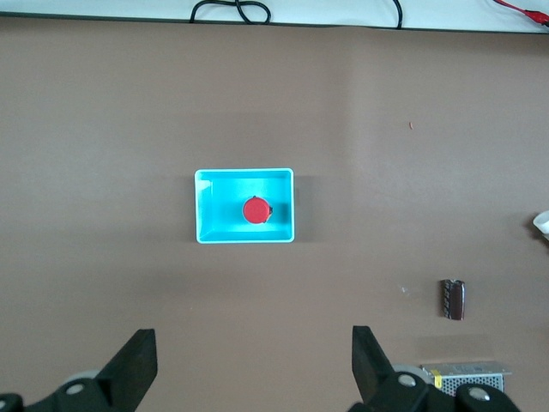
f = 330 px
The physical width of the red button located at (x=256, y=210) comes out to 4cm.
In camera coordinates, the red button located at (x=256, y=210) has a depth of 48cm.
